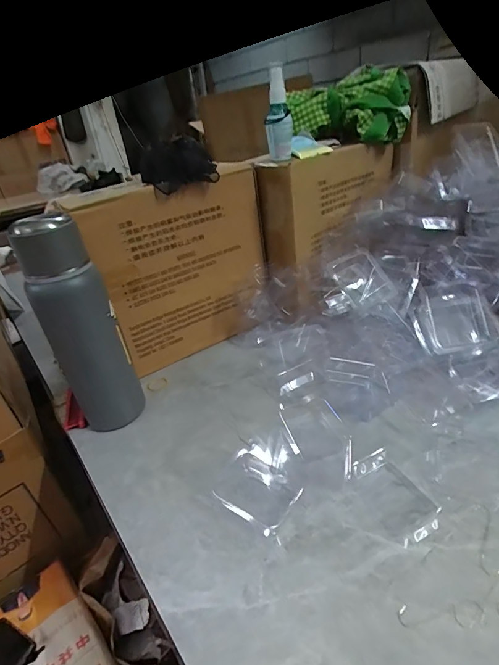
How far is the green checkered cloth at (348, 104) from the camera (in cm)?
64.1
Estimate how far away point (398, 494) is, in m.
0.359
